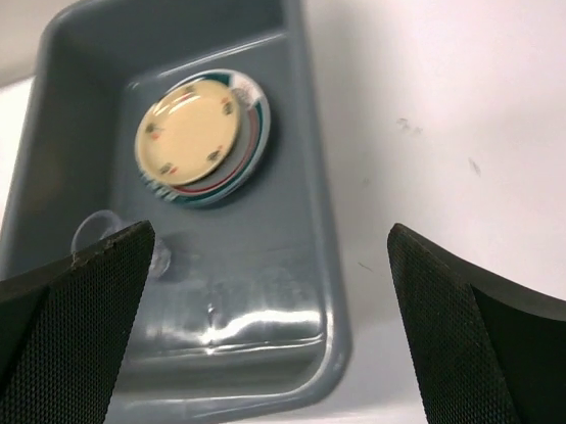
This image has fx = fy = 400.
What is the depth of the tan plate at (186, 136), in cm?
54.3
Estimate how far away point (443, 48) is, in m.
0.493
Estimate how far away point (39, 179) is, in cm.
48.2
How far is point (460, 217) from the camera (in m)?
0.413
